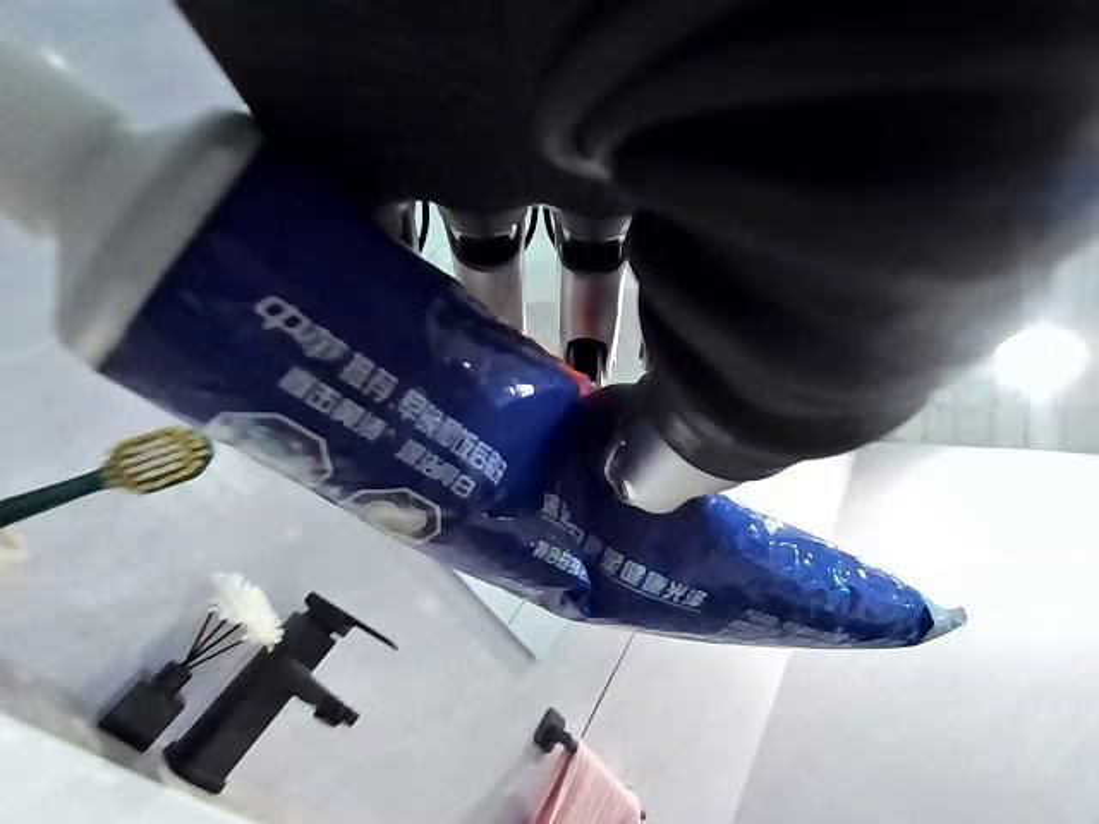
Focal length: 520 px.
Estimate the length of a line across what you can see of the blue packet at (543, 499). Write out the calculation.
Actual span ≈ 13.7 cm
Edges: (180, 256), (758, 643)
Apparent span = √((758 - 180)² + (643 - 256)²) = 696 px
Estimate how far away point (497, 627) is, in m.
0.710
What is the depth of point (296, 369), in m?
0.083
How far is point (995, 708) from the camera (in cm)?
104.2
